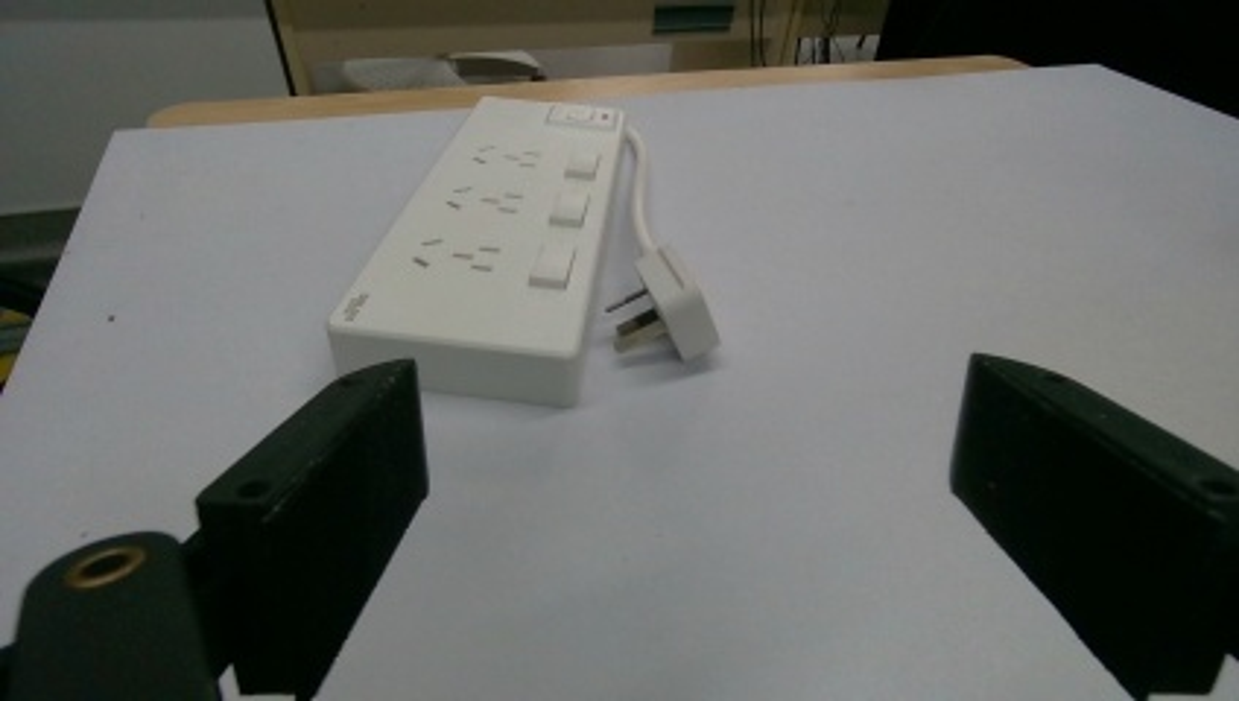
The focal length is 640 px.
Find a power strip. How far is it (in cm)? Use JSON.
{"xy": [466, 299], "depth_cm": 22.9}
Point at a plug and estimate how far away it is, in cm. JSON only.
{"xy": [676, 319], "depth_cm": 22.9}
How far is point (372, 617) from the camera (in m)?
0.17
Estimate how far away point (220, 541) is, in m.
0.06
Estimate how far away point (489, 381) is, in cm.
22.3
